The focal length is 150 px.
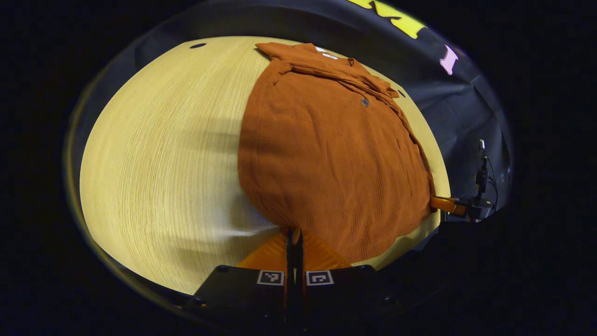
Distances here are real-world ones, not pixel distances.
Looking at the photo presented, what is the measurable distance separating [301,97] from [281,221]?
20.6 cm

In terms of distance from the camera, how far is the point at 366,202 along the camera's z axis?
7.37 inches

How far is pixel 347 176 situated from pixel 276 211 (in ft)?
0.35

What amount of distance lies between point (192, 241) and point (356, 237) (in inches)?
7.51

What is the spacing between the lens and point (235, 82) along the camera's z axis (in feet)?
0.61

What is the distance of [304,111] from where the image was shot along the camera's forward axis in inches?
7.95

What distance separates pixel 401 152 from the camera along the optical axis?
26.2 centimetres

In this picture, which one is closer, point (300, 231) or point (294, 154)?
point (300, 231)

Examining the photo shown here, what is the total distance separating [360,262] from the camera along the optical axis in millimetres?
162

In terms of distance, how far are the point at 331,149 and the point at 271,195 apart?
10.5cm

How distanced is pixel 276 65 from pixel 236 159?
23.8cm

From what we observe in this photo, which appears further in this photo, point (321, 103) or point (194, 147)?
point (321, 103)

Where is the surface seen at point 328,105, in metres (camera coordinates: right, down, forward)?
(0.054, -0.128, 0.227)

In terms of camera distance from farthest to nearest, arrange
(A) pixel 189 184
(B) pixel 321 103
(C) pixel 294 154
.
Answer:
(B) pixel 321 103 > (C) pixel 294 154 > (A) pixel 189 184

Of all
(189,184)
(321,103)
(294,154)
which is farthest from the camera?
(321,103)

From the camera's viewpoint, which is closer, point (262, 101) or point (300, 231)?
point (300, 231)

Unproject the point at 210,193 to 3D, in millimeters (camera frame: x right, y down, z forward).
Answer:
(-87, 25, 131)

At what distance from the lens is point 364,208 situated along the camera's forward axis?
18.2 cm

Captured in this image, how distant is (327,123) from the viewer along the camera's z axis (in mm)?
209

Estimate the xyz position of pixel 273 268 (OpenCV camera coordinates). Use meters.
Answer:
(-0.014, 0.069, 0.074)

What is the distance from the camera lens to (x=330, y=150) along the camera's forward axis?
0.19 meters

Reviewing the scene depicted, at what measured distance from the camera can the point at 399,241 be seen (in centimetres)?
19.8

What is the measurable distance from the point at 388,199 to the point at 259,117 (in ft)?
0.77
